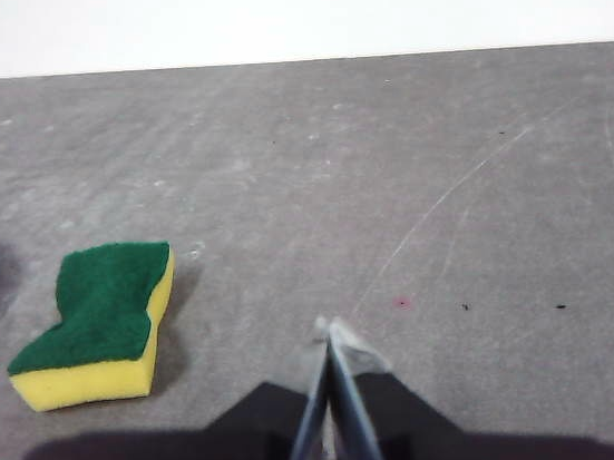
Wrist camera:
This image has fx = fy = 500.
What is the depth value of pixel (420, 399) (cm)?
Approximately 9.0 cm.

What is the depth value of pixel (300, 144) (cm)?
Approximately 51.5 cm.

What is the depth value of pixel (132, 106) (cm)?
Approximately 67.0 cm.

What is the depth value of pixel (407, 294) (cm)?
Approximately 31.0 cm.

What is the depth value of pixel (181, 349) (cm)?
Approximately 29.5 cm.

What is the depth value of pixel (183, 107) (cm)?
Approximately 64.5 cm.

